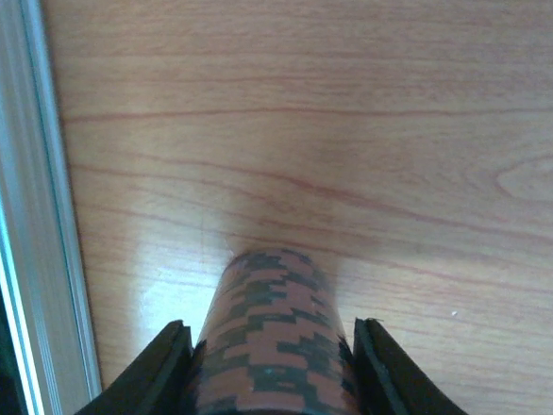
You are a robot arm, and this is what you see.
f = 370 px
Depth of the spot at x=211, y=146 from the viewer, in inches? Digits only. 4.5
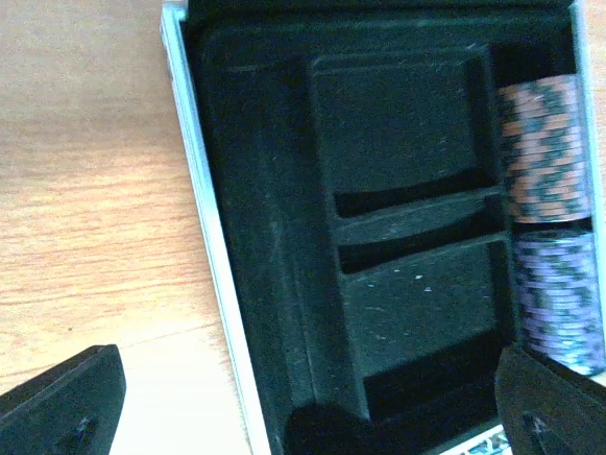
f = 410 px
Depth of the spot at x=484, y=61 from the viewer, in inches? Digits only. 7.9
